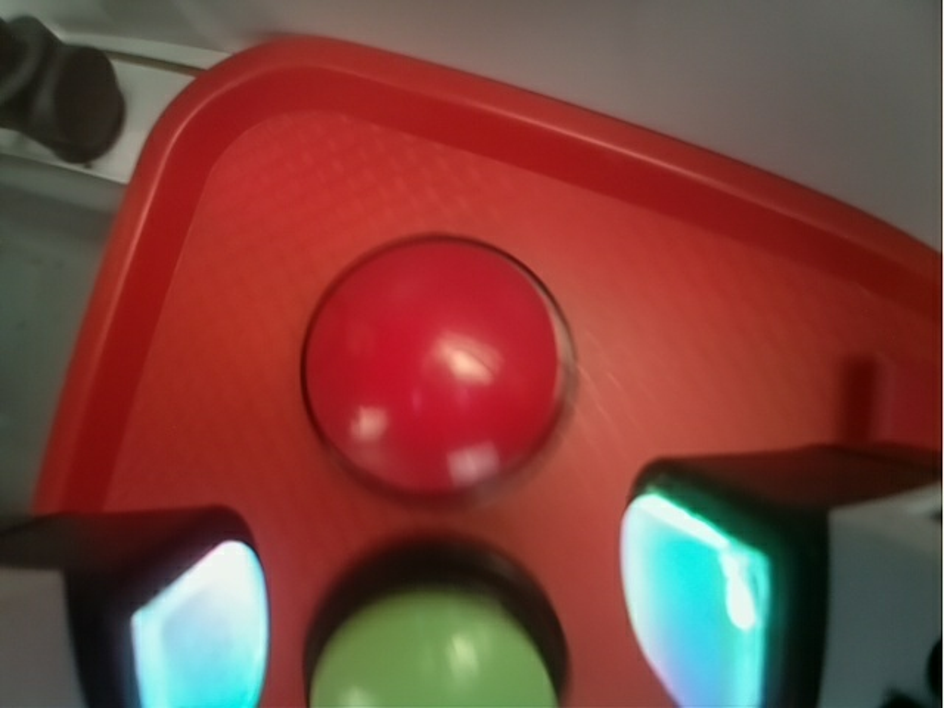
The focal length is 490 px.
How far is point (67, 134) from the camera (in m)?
0.16
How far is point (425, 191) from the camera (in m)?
0.17
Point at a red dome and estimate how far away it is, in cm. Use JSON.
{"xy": [437, 366], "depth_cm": 13.8}
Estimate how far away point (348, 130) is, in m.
0.17
